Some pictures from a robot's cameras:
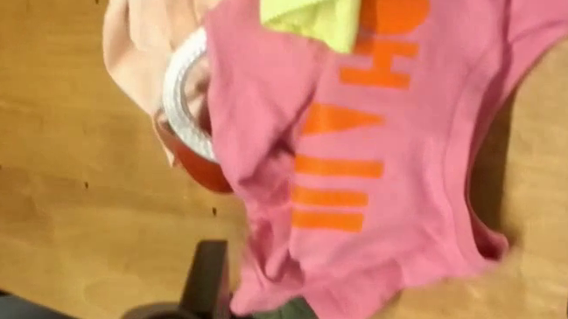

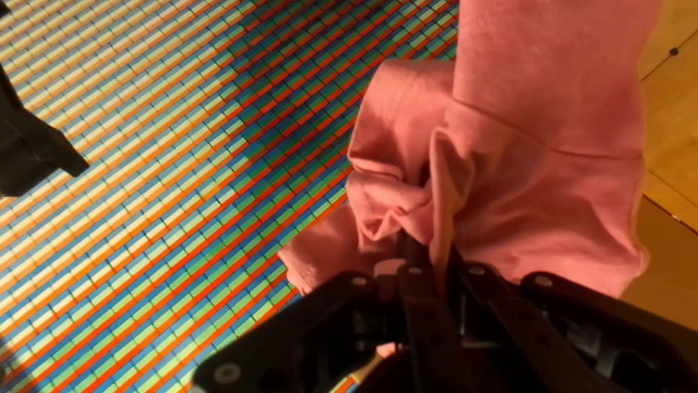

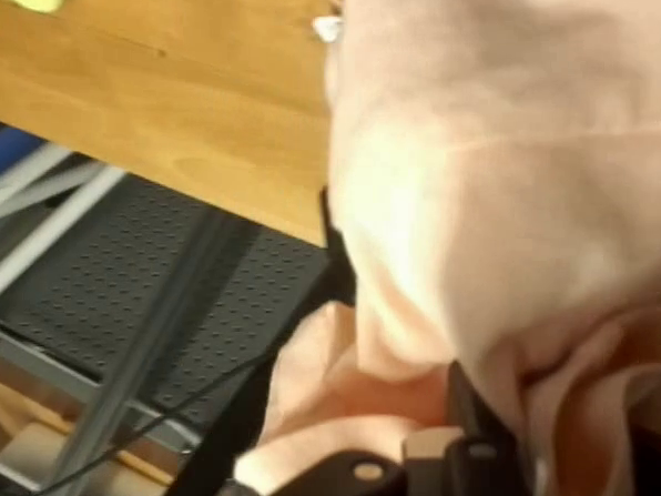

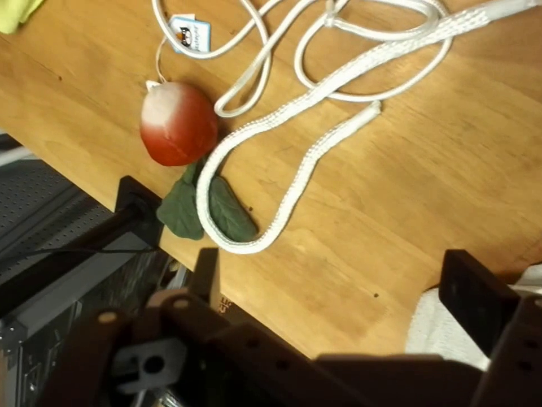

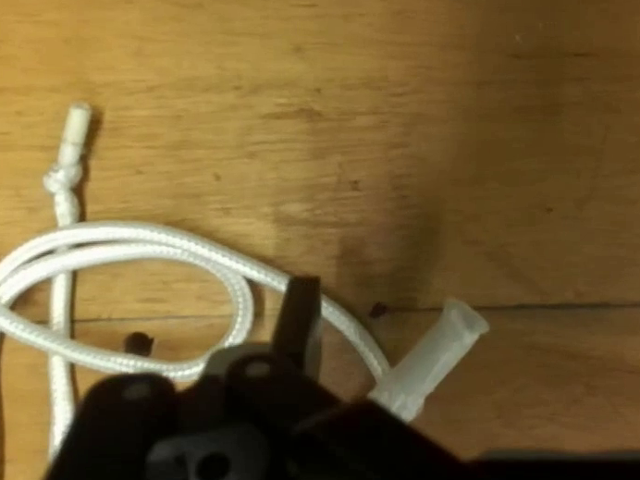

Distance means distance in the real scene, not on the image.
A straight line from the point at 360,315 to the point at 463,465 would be 13.0 cm long.
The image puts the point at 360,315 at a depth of 21.5 cm.
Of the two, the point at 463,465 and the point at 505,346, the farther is the point at 505,346.
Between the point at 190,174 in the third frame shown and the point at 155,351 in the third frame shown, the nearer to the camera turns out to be the point at 190,174 in the third frame shown.
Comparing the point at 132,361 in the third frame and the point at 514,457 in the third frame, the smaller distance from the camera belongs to the point at 514,457 in the third frame.
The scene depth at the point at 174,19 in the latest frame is 21.8 cm.
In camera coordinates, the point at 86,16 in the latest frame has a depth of 22.1 cm.
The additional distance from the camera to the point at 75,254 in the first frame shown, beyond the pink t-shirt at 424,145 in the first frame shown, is 29.7 cm.
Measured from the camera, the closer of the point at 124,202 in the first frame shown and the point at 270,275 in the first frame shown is the point at 270,275 in the first frame shown.
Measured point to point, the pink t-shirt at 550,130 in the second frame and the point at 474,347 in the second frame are 11.4 cm apart.
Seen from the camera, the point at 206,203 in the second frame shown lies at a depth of 85.1 cm.
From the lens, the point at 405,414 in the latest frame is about 19.5 cm away.
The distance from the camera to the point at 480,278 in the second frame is 12.4 cm.
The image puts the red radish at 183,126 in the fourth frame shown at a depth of 37.5 cm.
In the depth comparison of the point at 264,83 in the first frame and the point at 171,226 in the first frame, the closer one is the point at 264,83 in the first frame.
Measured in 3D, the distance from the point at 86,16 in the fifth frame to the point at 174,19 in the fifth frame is 2.9 cm.
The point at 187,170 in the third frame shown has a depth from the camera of 66.7 cm.
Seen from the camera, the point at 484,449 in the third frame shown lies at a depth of 12.3 cm.
